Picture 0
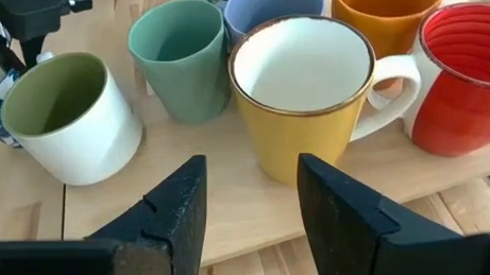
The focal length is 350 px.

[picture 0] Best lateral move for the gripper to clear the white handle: left.
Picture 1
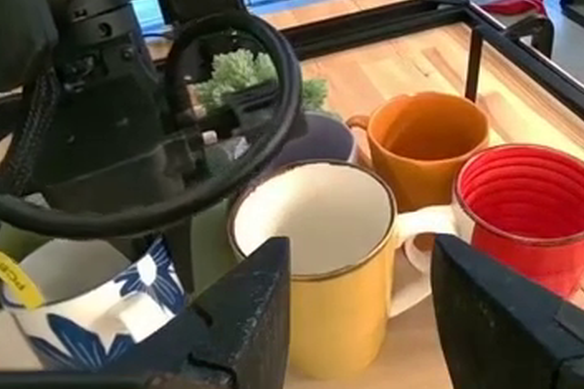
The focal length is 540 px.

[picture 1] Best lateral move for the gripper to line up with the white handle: right.
